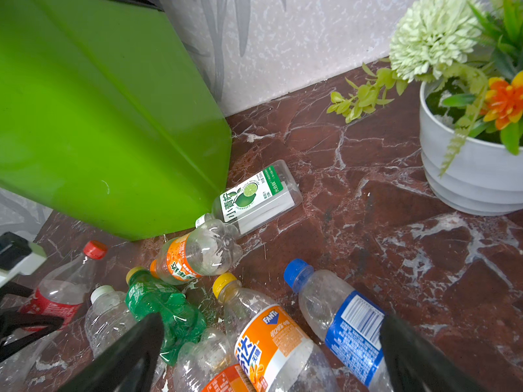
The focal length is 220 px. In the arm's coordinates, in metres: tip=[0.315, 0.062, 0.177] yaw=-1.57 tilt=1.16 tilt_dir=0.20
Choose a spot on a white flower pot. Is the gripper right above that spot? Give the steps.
White flower pot: at (491, 183)
Where the gripper would land: (327, 349)
Offset right in the picture ≈ 0.150 m
Offset up in the picture ≈ 0.095 m
Picture right, in the arm's axes = (cos(yaw), sin(yaw)) = (cos(-1.57), sin(-1.57)) = (0.001, -1.000)
Picture up, in the arm's axes = (-sin(yaw), cos(yaw)) = (1.000, 0.001)
Move = offset right * picture right + offset up * picture up = 0.150 * (0.001, -1.000) + 0.095 * (1.000, 0.001) = (0.095, -0.150) m
Target = tip + move = (0.315, 0.062) + (0.095, -0.150) = (0.410, -0.088) m
Length of the move = sqrt(0.095^2 + (-0.150)^2) = 0.178 m
Lined up (within 0.02 m)? 0.178 >= 0.02, so no
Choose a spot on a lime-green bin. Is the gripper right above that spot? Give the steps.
Lime-green bin: at (96, 128)
Where the gripper would land: (327, 349)
Offset right in the picture ≈ -0.164 m
Offset up in the picture ≈ 0.167 m
Picture right, in the arm's axes = (cos(yaw), sin(yaw)) = (cos(-1.57), sin(-1.57)) = (0.001, -1.000)
Picture up, in the arm's axes = (-sin(yaw), cos(yaw)) = (1.000, 0.001)
Move = offset right * picture right + offset up * picture up = -0.164 * (0.001, -1.000) + 0.167 * (1.000, 0.001) = (0.167, 0.164) m
Target = tip + move = (0.315, 0.062) + (0.167, 0.164) = (0.482, 0.226) m
Length of the move = sqrt(0.167^2 + 0.164^2) = 0.234 m
Lined up (within 0.02 m)? 0.234 >= 0.02, so no
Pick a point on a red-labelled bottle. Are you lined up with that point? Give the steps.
Red-labelled bottle: at (59, 296)
Where the gripper would land: (327, 349)
Offset right in the picture ≈ -0.384 m
Offset up in the picture ≈ 0.075 m
Picture right, in the arm's axes = (cos(yaw), sin(yaw)) = (cos(-1.57), sin(-1.57)) = (0.001, -1.000)
Picture up, in the arm's axes = (-sin(yaw), cos(yaw)) = (1.000, 0.001)
Move = offset right * picture right + offset up * picture up = -0.384 * (0.001, -1.000) + 0.075 * (1.000, 0.001) = (0.075, 0.384) m
Target = tip + move = (0.315, 0.062) + (0.075, 0.384) = (0.390, 0.446) m
Length of the move = sqrt(0.075^2 + 0.384^2) = 0.391 m
Lined up (within 0.02 m)? 0.391 >= 0.02, so no
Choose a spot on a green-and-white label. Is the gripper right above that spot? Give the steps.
Green-and-white label: at (244, 196)
Where the gripper would land: (327, 349)
Offset right in the picture ≈ -0.088 m
Offset up in the picture ≈ 0.177 m
Picture right, in the arm's axes = (cos(yaw), sin(yaw)) = (cos(-1.57), sin(-1.57)) = (0.001, -1.000)
Picture up, in the arm's axes = (-sin(yaw), cos(yaw)) = (1.000, 0.001)
Move = offset right * picture right + offset up * picture up = -0.088 * (0.001, -1.000) + 0.177 * (1.000, 0.001) = (0.177, 0.088) m
Target = tip + move = (0.315, 0.062) + (0.177, 0.088) = (0.492, 0.150) m
Length of the move = sqrt(0.177^2 + 0.088^2) = 0.198 m
Lined up (within 0.02 m)? 0.198 >= 0.02, so no
